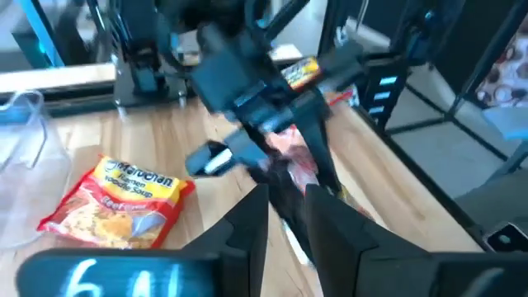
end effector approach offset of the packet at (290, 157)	0.11 metres
